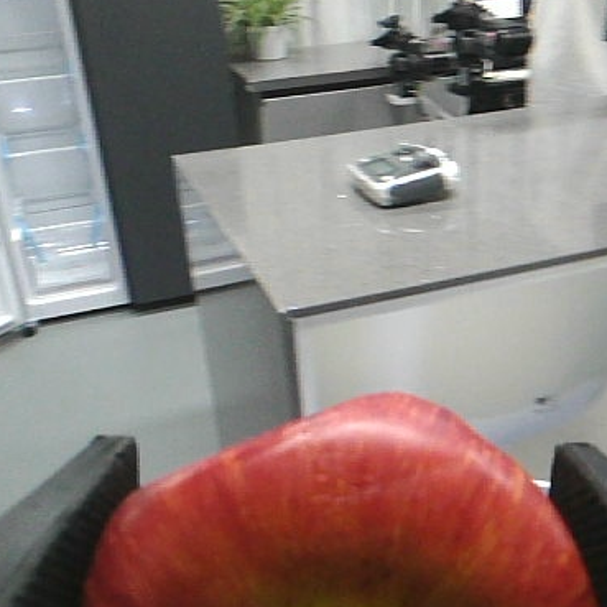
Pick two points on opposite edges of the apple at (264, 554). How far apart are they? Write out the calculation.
Physical size ≈ 5.8 cm
Endpoints: (96, 554), (578, 554)
Size in pixels = 578 − 96 = 482 px
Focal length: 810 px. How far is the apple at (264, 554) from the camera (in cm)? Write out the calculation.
Depth = focal length × physical size / size in pixels = 810 × 5.8 / 482 = 9.7 cm
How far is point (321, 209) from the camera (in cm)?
131.0
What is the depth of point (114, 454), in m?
0.114
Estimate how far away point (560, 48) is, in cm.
193.0
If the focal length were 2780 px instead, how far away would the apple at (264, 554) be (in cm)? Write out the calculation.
Depth = focal length × physical size / size in pixels = 2780 × 5.8 / 482 = 33.5 cm
